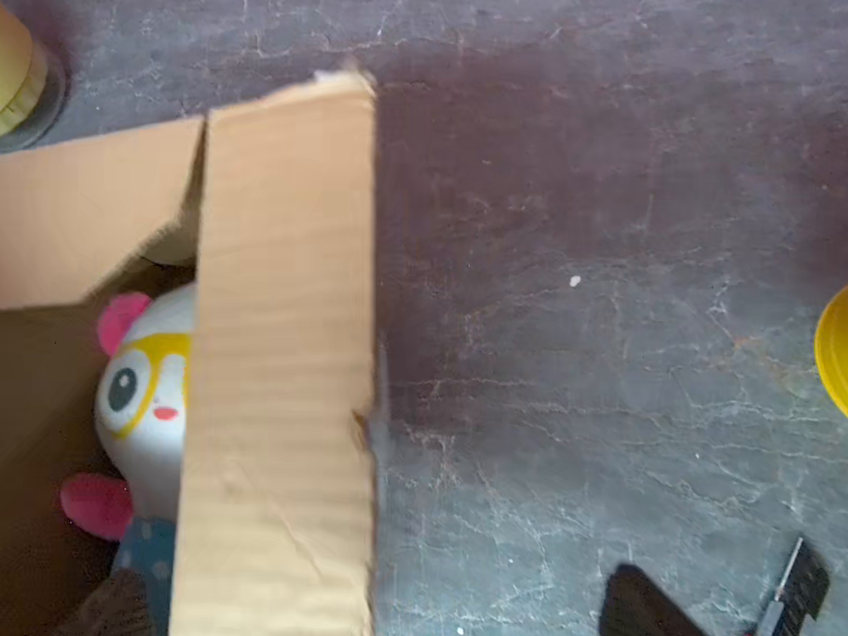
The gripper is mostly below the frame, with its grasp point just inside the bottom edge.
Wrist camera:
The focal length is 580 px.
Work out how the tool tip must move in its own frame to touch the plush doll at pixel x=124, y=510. Left by 121 millimeters, down by 145 millimeters, forward by 152 millimeters.
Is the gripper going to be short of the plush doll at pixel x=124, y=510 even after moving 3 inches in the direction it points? Yep.
